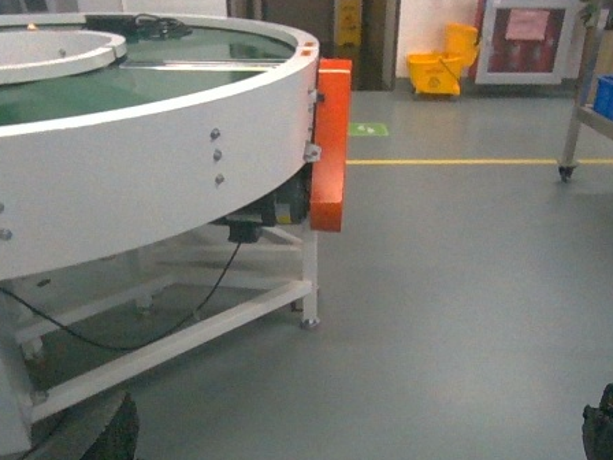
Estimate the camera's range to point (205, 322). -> 1.55 metres
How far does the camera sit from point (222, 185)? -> 1.11 metres
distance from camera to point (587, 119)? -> 2.70 metres
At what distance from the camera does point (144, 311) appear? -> 1.87 metres
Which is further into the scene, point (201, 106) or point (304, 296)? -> point (304, 296)
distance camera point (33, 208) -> 0.90 metres
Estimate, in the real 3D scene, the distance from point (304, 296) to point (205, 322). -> 0.35 metres
